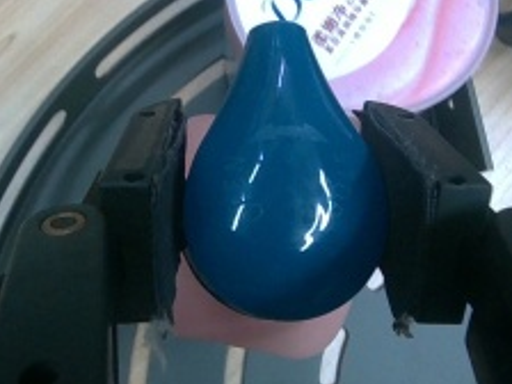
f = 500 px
Q: How broad is the glossy dark-blue teardrop-shaped bulb?
A: 3.5 centimetres
Q: Please, the length of the glossy dark-blue teardrop-shaped bulb?
A: 5.6 centimetres
